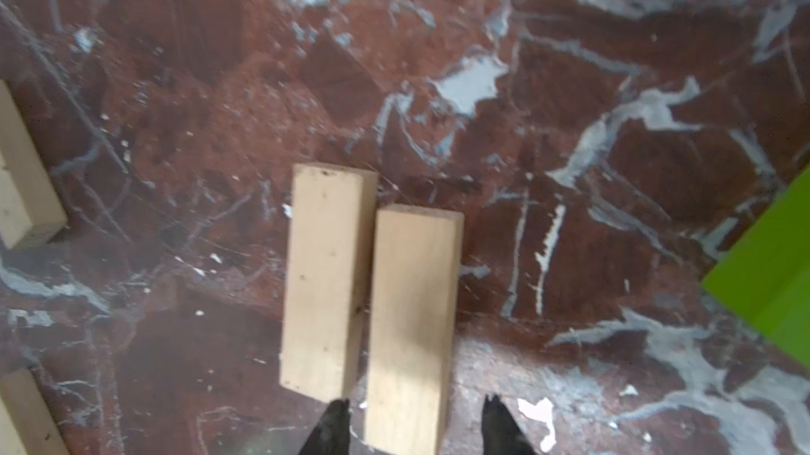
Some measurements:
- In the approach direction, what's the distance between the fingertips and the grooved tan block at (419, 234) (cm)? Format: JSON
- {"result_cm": 3.6}
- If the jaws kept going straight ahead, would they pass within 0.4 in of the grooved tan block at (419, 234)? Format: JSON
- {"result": false}
